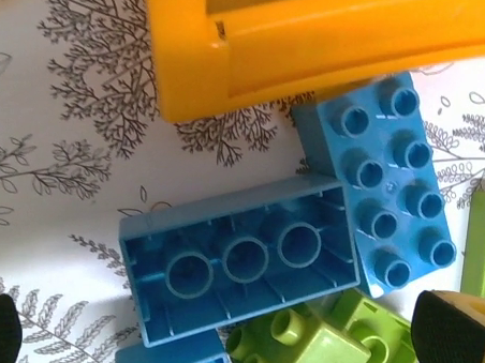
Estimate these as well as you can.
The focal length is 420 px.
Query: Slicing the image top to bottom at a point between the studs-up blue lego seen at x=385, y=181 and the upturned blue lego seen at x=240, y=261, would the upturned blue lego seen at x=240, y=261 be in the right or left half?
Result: left
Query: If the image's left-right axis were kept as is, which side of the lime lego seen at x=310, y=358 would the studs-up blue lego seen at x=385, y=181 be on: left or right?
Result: right
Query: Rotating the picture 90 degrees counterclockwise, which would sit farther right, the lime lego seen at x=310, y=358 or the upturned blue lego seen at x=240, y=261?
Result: the lime lego
